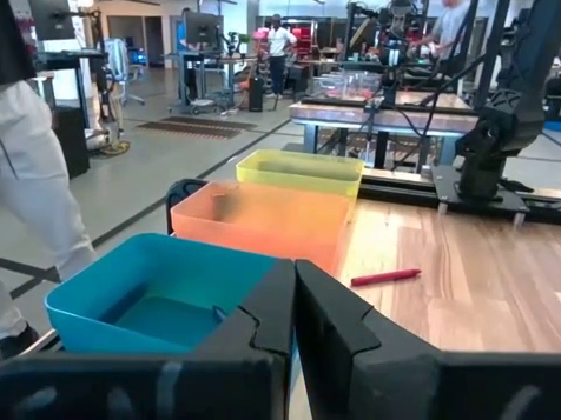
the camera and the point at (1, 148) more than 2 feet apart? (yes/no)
Yes
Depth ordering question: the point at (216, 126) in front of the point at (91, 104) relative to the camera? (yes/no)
No
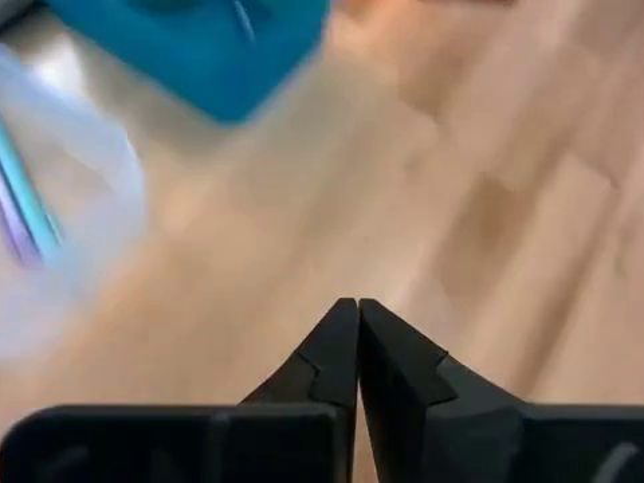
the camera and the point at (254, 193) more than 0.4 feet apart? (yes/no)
Yes
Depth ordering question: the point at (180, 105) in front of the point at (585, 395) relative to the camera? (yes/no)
No
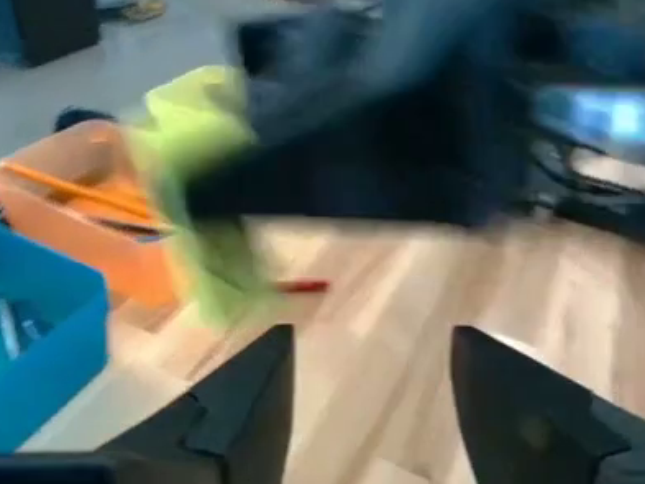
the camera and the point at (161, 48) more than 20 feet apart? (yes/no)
No
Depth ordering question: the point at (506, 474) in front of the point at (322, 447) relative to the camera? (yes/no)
Yes
